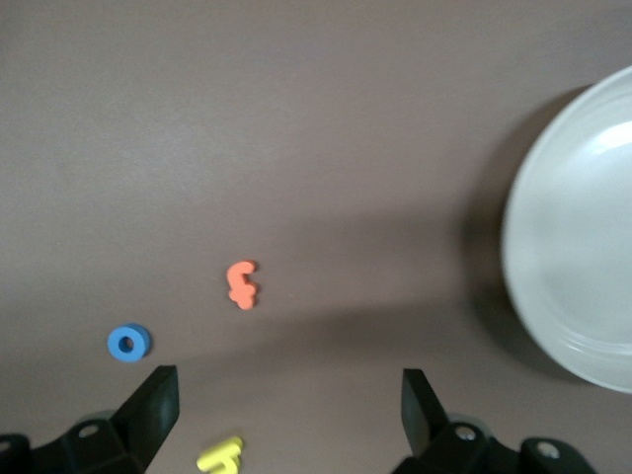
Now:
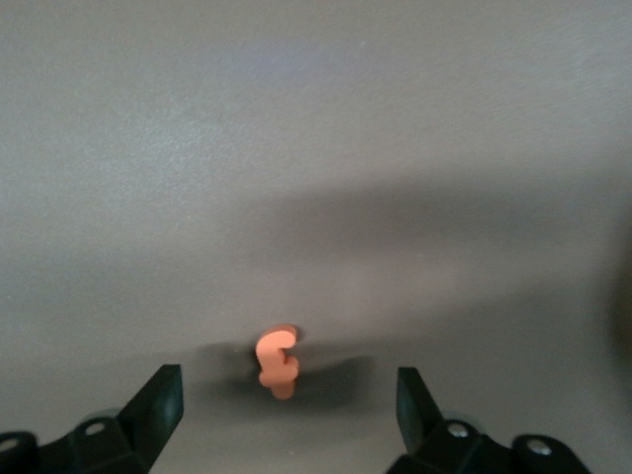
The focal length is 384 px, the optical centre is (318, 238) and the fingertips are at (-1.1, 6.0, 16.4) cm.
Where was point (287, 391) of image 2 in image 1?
[248, 303]
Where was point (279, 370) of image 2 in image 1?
[243, 289]
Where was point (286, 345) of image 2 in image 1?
[247, 271]
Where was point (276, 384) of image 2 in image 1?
[241, 298]
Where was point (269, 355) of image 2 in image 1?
[235, 279]
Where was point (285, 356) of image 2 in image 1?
[246, 279]
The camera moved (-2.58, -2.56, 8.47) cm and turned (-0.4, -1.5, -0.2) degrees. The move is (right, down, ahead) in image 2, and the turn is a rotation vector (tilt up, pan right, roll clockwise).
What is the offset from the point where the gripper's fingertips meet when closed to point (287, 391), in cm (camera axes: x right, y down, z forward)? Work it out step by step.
Same point in image 1: (248, 303)
Lens distortion: small
Without the rotation = (248, 303) rotated by (0.4, 1.5, 0.2) degrees = (258, 300)
Disparity in y = 300 − 391 = -91 px
Pixels from centre = 300 − 238 = 62 px
Depth = (focal length × move down − pixels from centre × move ahead) ÷ disparity = (384 × (-2.56) − 62 × 8.47) ÷ (-91) = (-983.04 − 525.14) ÷ (-91) = -1508.18 ÷ (-91) = 16.6 cm
Right of the camera = (x − centre x) × depth ÷ focal length = (287 − 318) × 16.6 ÷ 384 = -1.3 cm
Down from the camera = (y − centre y) × depth ÷ focal length = (391 − 238) × 16.6 ÷ 384 = 6.6 cm
From the fingertips = (right, down, depth) − fingertips = (-1.3, 6.6, 16.6) − (-1.1, 6.0, 16.4) = (-0.2, 0.6, 0.2) cm
Between the fingers? yes
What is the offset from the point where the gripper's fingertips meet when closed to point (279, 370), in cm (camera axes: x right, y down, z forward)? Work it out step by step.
Same point in image 1: (243, 289)
Lens distortion: small
Without the rotation = (243, 289) rotated by (0.4, 1.5, 0.2) degrees = (253, 286)
Disparity in y = 286 − 370 = -84 px
Pixels from centre = 286 − 238 = 48 px
Depth = (focal length × move down − pixels from centre × move ahead) ÷ disparity = (384 × (-2.56) − 48 × 8.47) ÷ (-84) = (-983.04 − 406.56) ÷ (-84) = -1389.6 ÷ (-84) = 16.5 cm
Right of the camera = (x − centre x) × depth ÷ focal length = (279 − 318) × 16.5 ÷ 384 = -1.7 cm
Down from the camera = (y − centre y) × depth ÷ focal length = (370 − 238) × 16.5 ÷ 384 = 5.7 cm
From the fingertips = (right, down, depth) − fingertips = (-1.7, 5.7, 16.5) − (-1.1, 6.0, 16.4) = (-0.6, -0.3, 0.1) cm
Between the fingers? yes
